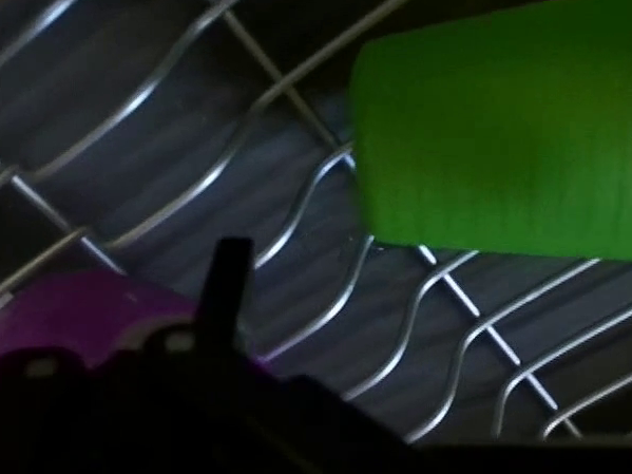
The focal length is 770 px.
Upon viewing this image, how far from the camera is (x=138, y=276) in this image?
28.2 centimetres

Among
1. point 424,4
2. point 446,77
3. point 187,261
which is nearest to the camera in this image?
point 446,77

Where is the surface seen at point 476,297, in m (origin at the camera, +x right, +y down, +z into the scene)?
(0.060, 0.022, 0.294)

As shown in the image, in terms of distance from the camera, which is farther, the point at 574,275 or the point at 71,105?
the point at 574,275

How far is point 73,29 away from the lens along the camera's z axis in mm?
234

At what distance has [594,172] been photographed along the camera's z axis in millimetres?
181

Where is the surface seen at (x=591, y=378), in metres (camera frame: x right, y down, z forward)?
(0.112, 0.057, 0.322)

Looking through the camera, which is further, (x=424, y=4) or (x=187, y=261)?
(x=187, y=261)

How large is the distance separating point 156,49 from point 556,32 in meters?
0.12

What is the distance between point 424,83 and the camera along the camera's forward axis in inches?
7.51

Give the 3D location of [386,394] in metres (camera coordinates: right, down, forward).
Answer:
(0.028, 0.061, 0.308)

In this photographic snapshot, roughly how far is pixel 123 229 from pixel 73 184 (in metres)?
0.02

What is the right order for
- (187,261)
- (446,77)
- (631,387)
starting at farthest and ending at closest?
(631,387), (187,261), (446,77)

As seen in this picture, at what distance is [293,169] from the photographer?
26.1 centimetres

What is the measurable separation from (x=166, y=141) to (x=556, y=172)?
13.0 centimetres

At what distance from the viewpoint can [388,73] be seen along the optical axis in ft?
0.64

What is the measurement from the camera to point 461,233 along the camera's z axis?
20.1 centimetres

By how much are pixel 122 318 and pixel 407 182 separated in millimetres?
94

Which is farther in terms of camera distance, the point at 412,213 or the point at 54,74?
the point at 54,74

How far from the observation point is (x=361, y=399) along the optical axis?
0.31 metres

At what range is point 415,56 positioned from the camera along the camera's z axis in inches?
7.68

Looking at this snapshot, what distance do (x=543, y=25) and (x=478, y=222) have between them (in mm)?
51

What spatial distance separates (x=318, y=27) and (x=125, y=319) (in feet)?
0.35
